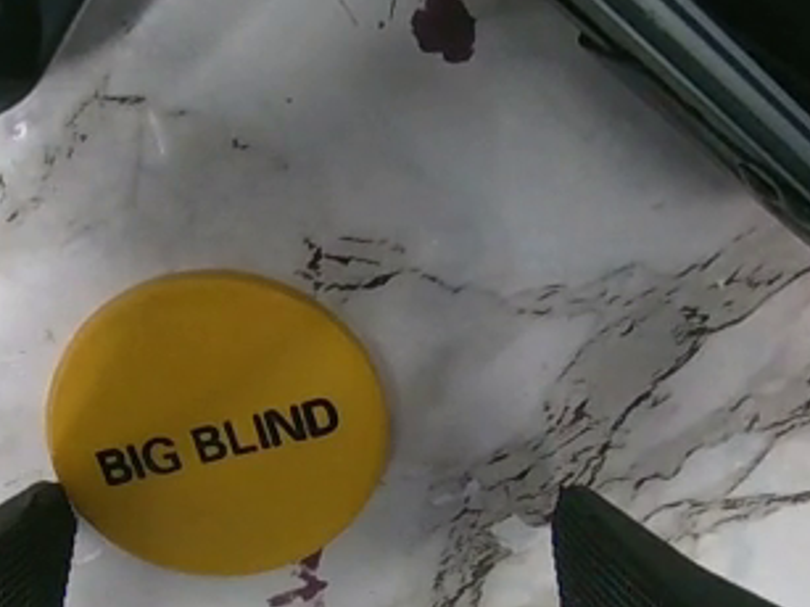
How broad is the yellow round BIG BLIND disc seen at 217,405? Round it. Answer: It measures about 0.05 meters.
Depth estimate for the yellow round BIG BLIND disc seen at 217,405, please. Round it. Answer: The camera is 0.14 meters from the yellow round BIG BLIND disc seen at 217,405.
